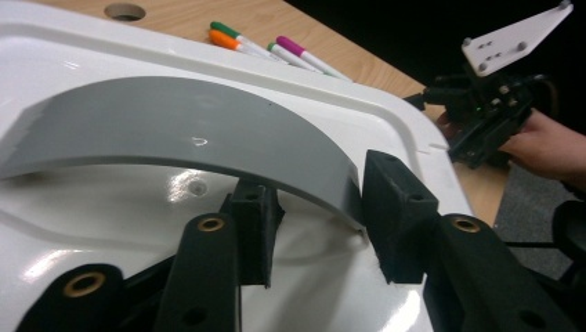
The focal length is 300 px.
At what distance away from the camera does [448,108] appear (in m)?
0.350

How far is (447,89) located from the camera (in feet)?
1.130

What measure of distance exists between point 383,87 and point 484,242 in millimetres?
392

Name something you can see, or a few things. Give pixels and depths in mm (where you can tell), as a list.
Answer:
- curved grey handle [172, 130]: 77 mm
- white lidded box [83, 47]

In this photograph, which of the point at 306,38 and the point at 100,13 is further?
the point at 306,38

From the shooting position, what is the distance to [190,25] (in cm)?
41.6

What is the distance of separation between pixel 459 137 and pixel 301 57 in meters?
0.223

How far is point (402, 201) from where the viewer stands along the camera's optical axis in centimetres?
7.6

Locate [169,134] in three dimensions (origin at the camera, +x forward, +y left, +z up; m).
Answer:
(0.076, 0.032, 0.008)

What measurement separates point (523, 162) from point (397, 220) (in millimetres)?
343

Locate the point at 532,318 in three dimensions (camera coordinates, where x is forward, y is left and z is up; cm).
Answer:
(4.8, -3.9, -2.5)

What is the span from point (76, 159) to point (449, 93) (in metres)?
0.360

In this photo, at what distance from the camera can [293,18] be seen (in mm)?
495

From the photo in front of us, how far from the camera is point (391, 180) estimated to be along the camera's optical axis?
0.276ft

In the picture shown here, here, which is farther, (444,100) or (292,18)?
(292,18)

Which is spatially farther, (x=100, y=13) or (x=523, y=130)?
(x=100, y=13)

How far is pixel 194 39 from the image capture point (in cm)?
39.9

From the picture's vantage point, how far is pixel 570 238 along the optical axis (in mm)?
312
